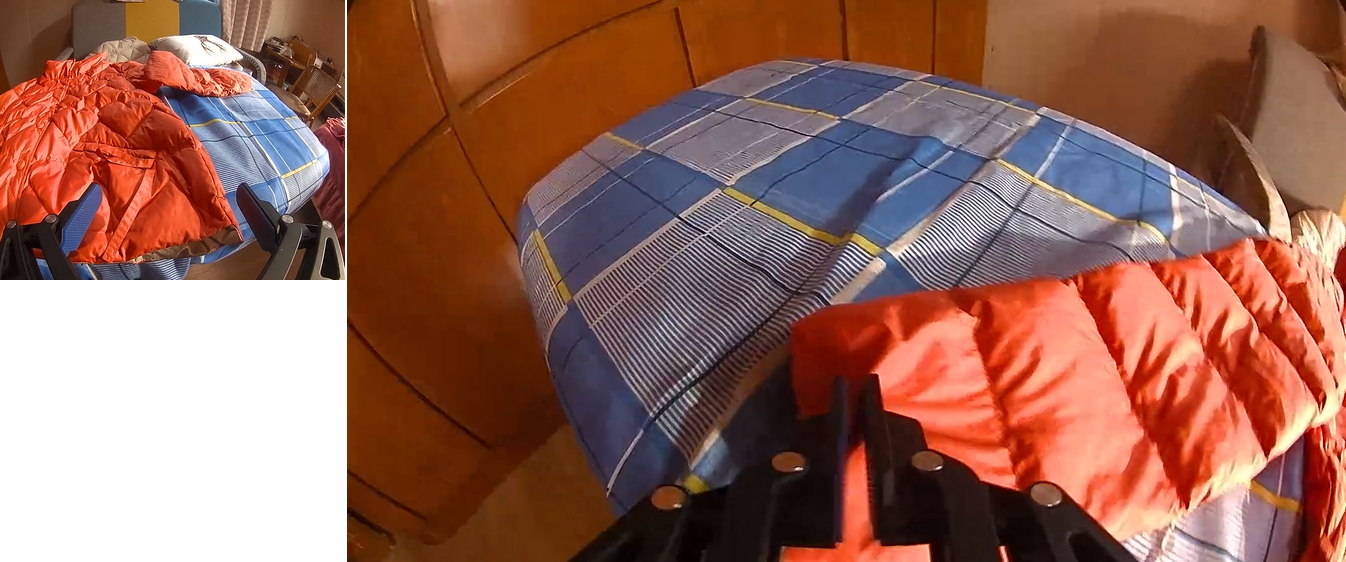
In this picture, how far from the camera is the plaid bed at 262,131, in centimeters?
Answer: 33.2 cm
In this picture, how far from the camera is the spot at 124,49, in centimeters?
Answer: 80.7 cm
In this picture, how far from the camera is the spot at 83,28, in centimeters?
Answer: 77.1 cm
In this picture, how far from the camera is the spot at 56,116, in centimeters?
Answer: 24.1 cm
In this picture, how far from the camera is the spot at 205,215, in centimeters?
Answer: 14.8 cm
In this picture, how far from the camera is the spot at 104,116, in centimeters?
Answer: 26.5 cm
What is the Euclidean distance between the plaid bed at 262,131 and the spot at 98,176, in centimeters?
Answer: 33.6 cm
